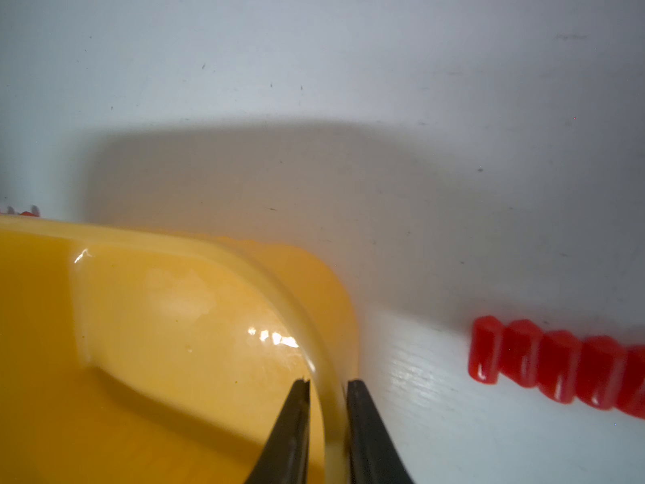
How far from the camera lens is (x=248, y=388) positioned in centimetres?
16.0

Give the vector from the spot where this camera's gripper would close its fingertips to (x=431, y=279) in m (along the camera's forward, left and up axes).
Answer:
(0.025, -0.048, 0.035)

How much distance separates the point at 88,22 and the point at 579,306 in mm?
300

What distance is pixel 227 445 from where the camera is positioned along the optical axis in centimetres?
16.8

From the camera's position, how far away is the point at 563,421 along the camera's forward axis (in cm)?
11.0

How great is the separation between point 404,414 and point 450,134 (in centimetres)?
12.2

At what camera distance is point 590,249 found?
0.327ft

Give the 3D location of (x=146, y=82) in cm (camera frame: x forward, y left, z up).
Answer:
(16.2, 10.6, 8.9)

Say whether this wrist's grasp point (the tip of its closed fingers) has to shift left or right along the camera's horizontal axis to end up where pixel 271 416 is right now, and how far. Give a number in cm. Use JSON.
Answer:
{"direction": "left", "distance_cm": 3.0}

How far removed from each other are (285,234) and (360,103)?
0.068 metres

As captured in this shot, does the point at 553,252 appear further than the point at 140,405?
No

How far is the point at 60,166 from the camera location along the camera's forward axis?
201 mm

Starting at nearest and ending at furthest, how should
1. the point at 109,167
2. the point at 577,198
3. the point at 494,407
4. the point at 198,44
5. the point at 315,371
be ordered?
the point at 315,371 < the point at 577,198 < the point at 494,407 < the point at 198,44 < the point at 109,167

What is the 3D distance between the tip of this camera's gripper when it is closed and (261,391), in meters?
0.078

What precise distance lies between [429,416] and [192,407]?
0.147 m

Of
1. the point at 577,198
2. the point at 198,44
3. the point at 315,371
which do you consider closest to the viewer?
the point at 315,371

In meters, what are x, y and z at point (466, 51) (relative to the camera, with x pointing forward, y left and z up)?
(0.104, -0.055, 0.068)

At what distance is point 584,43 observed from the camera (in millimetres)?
93

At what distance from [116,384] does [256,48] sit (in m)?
0.230

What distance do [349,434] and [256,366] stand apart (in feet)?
0.303

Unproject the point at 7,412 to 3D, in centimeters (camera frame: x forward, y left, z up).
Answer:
(16.8, 19.6, -9.9)

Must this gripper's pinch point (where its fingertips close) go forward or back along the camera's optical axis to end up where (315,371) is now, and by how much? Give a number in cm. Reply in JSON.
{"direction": "back", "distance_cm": 1.8}

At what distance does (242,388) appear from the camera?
0.162 metres

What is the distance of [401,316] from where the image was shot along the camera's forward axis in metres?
0.127

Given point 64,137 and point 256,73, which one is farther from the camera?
point 64,137

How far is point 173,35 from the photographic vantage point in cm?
15.1

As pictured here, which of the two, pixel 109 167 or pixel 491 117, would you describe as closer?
pixel 491 117
